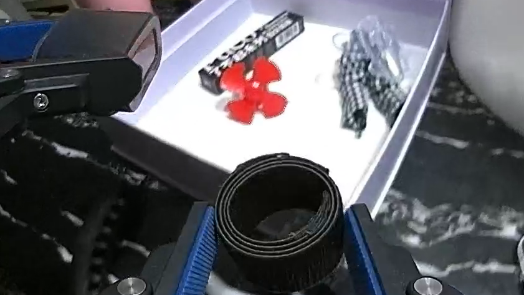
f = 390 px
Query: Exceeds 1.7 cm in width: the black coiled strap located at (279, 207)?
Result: yep
